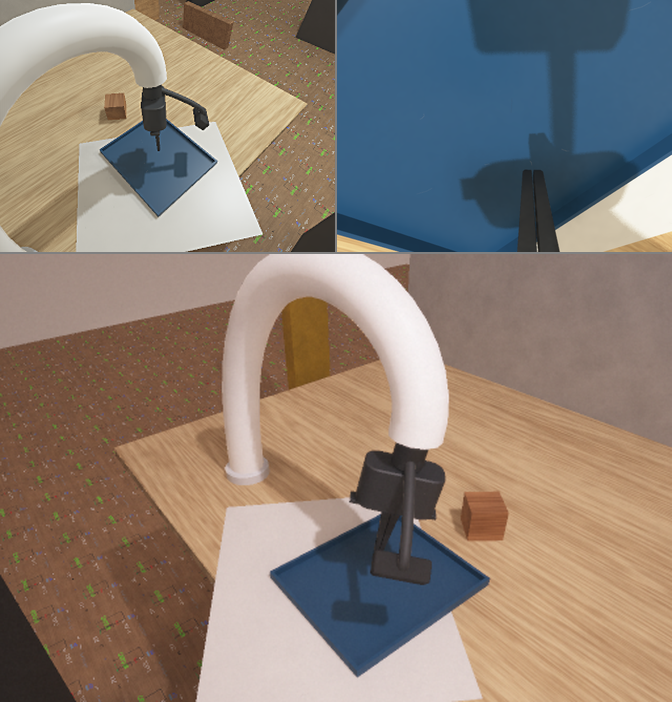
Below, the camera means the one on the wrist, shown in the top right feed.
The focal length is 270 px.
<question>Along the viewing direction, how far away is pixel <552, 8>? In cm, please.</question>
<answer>Close to 13.0 centimeters.</answer>
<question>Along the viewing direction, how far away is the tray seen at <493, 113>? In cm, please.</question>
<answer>Close to 16.0 centimeters.</answer>
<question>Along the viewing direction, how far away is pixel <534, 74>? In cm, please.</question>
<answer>Close to 15.0 centimeters.</answer>
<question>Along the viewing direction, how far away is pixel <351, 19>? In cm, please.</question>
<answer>Close to 11.6 centimeters.</answer>
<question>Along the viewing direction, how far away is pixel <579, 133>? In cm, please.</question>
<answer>Close to 18.5 centimeters.</answer>
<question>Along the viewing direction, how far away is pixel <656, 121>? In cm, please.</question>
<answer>Close to 19.3 centimeters.</answer>
